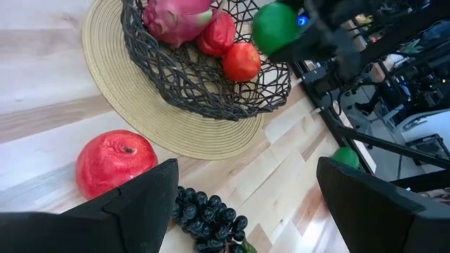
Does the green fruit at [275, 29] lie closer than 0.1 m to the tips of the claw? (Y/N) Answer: N
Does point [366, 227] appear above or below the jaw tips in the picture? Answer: In the picture, point [366, 227] is below the jaw tips.
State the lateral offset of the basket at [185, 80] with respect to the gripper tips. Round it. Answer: Just about 6 cm to the left.
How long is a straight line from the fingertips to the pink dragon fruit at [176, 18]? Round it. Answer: Approximately 31 cm.
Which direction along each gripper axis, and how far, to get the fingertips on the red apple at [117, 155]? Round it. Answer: In the end effector's own frame, reaching the red apple at [117, 155] takes a move of 12 cm to the left, 4 cm down and 10 cm forward.
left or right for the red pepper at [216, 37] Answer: From what I can see, left.
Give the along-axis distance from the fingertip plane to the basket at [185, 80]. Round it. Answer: Still 17 cm.
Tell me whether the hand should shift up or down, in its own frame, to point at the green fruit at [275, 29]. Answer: In the gripper's own frame, the vertical direction toward the green fruit at [275, 29] is up.
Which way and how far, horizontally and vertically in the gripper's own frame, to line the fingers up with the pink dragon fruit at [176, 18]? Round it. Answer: The gripper should go 9 cm to the left and 10 cm up.
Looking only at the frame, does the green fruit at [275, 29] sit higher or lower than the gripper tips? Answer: The green fruit at [275, 29] is higher in the frame.
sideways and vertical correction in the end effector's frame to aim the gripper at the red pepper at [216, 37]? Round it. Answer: To center the red pepper at [216, 37] on the tool axis, the gripper moves 3 cm to the left and 7 cm up.
